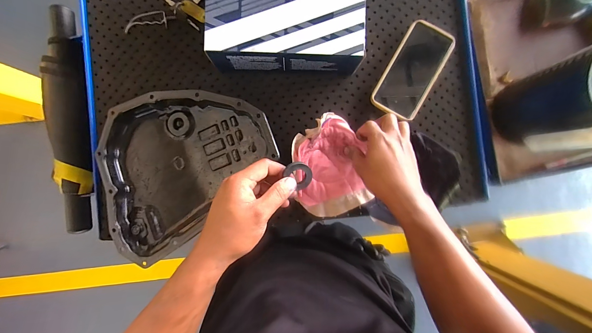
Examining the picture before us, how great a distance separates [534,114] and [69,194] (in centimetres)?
91.9

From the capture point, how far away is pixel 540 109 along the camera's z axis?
48.8cm

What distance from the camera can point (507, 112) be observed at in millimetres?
569

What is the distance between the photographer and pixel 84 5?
43.7 cm

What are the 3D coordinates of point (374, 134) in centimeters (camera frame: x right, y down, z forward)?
(11.4, -4.5, 35.9)

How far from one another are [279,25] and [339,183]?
260 millimetres

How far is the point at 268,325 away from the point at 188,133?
1.050ft

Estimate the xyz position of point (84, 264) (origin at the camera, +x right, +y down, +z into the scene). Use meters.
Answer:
(-1.463, 0.676, 1.718)

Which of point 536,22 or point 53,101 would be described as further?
point 536,22

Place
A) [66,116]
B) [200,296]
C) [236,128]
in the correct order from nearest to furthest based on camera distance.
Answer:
1. [200,296]
2. [236,128]
3. [66,116]

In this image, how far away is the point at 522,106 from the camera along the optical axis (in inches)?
20.87

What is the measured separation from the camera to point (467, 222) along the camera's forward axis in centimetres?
150.7

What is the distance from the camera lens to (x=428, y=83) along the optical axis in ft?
1.402

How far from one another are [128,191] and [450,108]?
579 mm

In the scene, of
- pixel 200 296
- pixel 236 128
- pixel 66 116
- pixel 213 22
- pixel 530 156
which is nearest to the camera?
pixel 200 296

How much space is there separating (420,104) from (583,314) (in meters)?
0.816

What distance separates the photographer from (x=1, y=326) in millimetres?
1457

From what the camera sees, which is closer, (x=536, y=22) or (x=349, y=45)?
(x=349, y=45)

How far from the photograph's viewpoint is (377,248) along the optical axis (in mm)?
579

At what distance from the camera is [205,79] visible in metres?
0.443

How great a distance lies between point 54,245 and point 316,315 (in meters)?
2.113

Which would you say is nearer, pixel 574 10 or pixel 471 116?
pixel 471 116

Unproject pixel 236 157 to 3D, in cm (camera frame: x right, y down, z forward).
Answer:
(-10.0, -1.6, 41.9)
